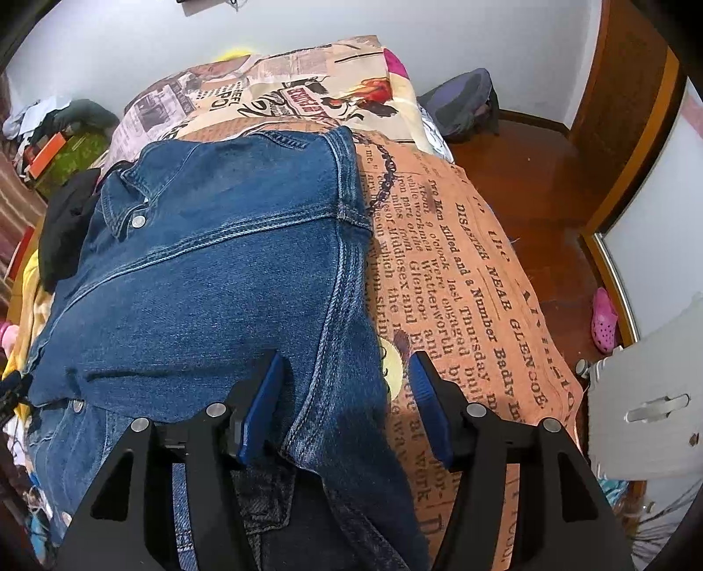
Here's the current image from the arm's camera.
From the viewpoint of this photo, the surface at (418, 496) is 88mm away.
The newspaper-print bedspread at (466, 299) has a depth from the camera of 149mm.
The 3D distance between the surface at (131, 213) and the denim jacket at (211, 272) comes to 204mm.
